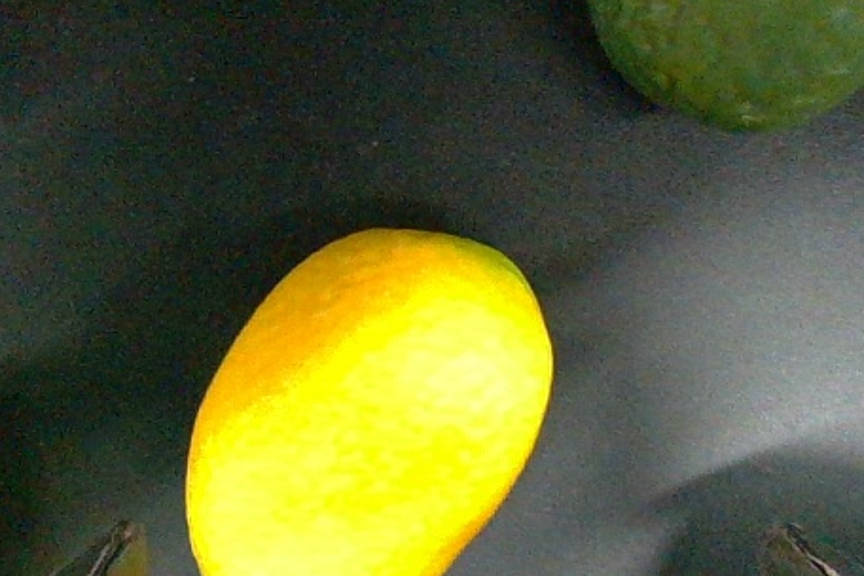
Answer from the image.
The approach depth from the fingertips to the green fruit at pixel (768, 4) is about 42 mm.
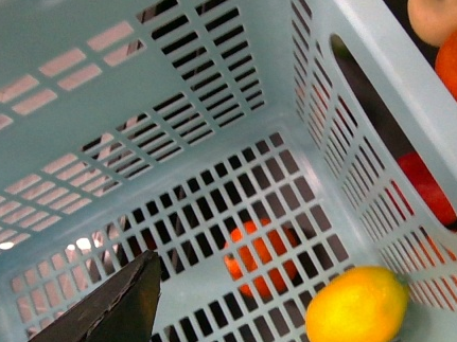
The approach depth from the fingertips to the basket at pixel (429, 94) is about 76 mm.
